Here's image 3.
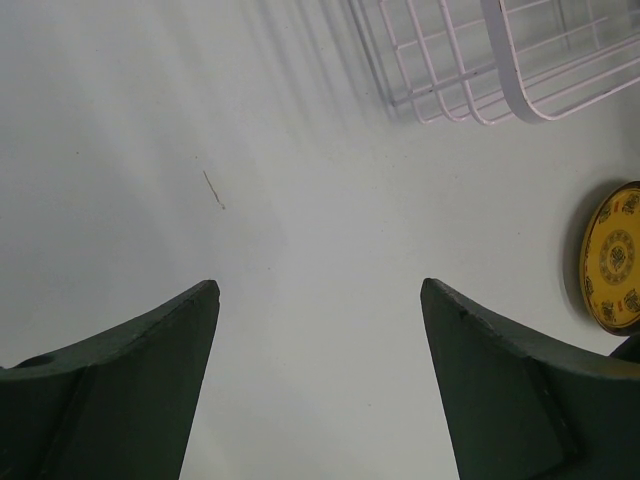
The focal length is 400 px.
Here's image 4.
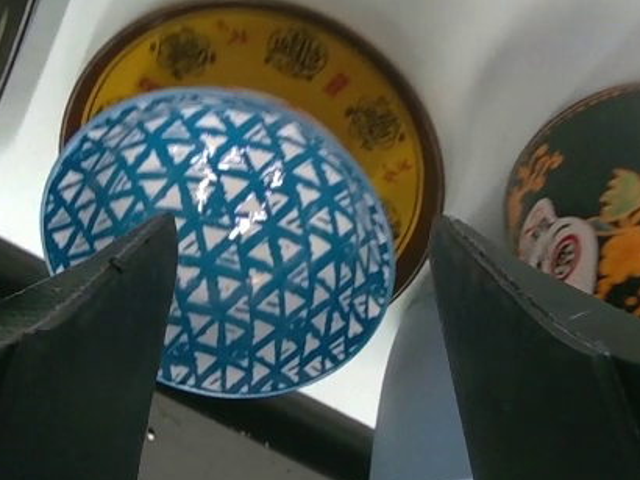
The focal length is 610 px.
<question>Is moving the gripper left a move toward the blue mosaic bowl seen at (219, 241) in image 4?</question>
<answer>Yes.</answer>
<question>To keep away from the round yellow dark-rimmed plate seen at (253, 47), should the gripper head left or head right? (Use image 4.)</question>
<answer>Right.</answer>
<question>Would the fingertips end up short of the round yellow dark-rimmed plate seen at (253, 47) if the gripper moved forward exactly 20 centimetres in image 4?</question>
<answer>No.</answer>
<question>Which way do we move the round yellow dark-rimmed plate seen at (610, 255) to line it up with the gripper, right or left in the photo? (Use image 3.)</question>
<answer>Left.</answer>
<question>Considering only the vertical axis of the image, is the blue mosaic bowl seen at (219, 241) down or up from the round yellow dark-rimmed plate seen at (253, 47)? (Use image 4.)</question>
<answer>Down.</answer>
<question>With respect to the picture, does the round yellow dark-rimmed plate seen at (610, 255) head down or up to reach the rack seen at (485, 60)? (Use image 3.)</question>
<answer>Up.</answer>
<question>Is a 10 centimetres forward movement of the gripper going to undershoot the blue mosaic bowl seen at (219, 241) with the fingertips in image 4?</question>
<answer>No.</answer>
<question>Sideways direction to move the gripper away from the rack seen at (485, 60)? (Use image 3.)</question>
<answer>Left.</answer>
